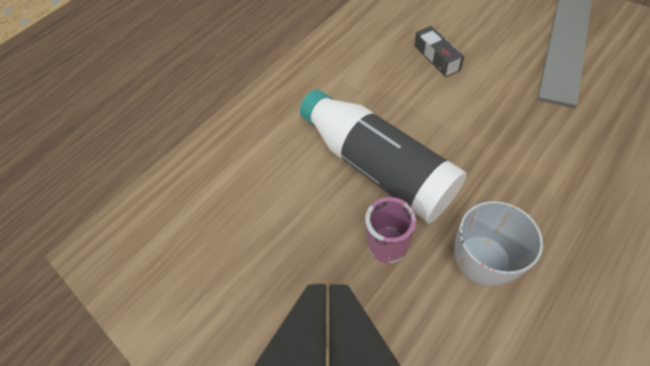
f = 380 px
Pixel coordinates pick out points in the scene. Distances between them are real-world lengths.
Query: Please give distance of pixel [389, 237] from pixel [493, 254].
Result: 75 mm
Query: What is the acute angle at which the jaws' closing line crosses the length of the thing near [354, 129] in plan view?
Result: 45 deg
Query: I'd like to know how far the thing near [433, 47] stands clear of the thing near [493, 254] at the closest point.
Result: 166 mm
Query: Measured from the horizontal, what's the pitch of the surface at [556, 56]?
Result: 0 deg
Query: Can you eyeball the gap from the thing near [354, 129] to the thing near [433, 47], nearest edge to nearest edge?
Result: 100 mm
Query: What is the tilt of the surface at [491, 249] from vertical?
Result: 90 deg
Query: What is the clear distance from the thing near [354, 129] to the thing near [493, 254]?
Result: 20 mm
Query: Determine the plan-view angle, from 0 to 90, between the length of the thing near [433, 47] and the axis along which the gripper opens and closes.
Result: 63 deg
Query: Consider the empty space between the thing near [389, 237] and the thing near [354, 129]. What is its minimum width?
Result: 10 mm
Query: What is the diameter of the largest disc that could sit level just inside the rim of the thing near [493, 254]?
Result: 47 mm
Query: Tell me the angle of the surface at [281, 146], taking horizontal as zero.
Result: 0 deg
